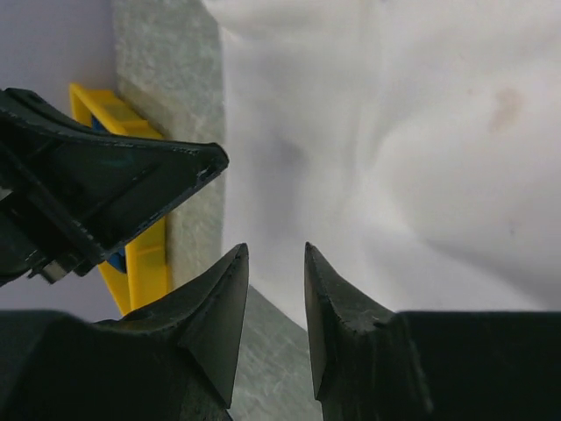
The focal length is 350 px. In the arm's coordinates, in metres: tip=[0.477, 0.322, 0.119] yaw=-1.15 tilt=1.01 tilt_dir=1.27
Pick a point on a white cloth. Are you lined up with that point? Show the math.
White cloth: at (394, 124)
Going straight down, the gripper lands at: (400, 211)
Error right in the picture ≈ -0.008 m
Error up in the picture ≈ 0.051 m
Picture right, in the arm's axes = (cos(yaw), sin(yaw)) = (cos(-1.15), sin(-1.15)) = (0.408, -0.913)
Picture up, in the arm's axes = (-sin(yaw), cos(yaw)) = (0.913, 0.408)
Move = error right · picture right + error up · picture up = -0.008 · (0.408, -0.913) + 0.051 · (0.913, 0.408) = (0.043, 0.028) m
Target = tip + move = (0.477, 0.322) + (0.043, 0.028) = (0.520, 0.350) m
Distance to move = √(0.043² + 0.028²) = 0.051 m
Lined up (within 0.02 m)? 0.051 ≥ 0.02, so no
